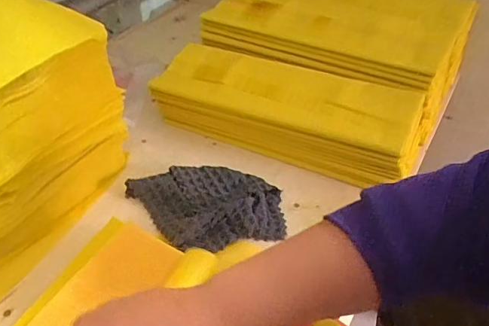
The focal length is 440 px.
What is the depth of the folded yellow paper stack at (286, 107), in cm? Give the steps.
Opposite edges: (149, 88), (419, 147)
True size ≈ 39.2 cm
Size in pixels = √((419 - 149)² + (147 - 88)²) = 276 px
Distance from the camera = focal length · true size / size in pixels = 440 · 39.2 / 276 = 62.5 cm
